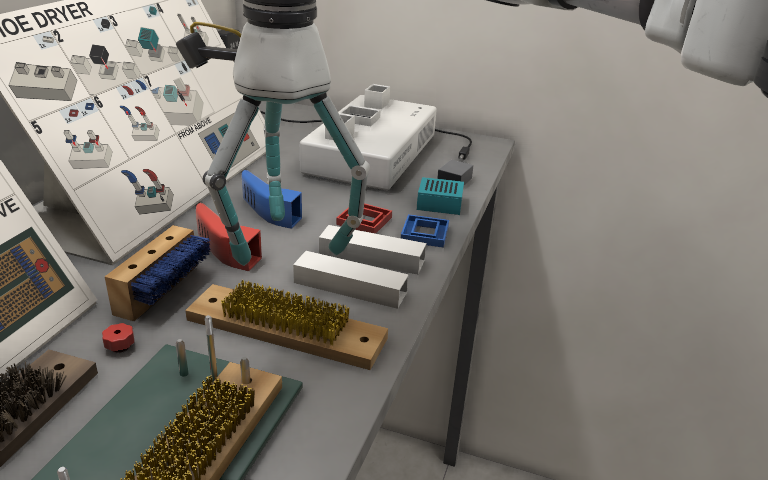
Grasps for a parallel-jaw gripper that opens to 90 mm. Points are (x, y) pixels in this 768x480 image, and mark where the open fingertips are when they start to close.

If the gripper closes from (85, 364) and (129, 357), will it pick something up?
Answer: No

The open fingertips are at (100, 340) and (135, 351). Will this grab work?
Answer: Yes

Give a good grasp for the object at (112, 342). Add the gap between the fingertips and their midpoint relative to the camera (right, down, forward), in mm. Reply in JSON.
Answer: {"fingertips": [[92, 350], [145, 338]], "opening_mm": 50, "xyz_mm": [-265, 104, 656]}

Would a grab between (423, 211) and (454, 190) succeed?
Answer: Yes

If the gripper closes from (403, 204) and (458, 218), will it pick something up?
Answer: No

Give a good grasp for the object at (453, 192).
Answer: [[411, 197], [468, 204]]

